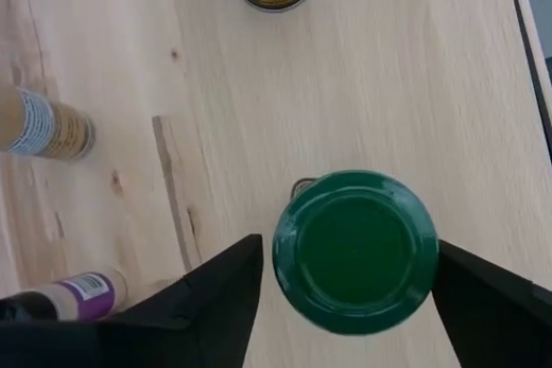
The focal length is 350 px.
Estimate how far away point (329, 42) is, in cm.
20.3
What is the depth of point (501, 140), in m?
0.20
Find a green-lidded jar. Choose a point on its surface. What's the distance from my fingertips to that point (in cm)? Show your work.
Where the fingertips would meet: at (347, 253), depth ~ 10.9 cm
Green-lidded jar: at (357, 242), depth ~ 9.1 cm
Forward = object depth - fingertip depth = 9.1 - 10.9 = -1.8 cm
Right of the fingertips ~ 0.1 cm
Down from the fingertips ~ -0.6 cm
Straight-line distance = sqrt(forward**2 + right**2 + down**2) = sqrt((-1.8)**2 + 0.1**2 + (-0.6)**2) = 1.9 cm
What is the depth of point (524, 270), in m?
0.19
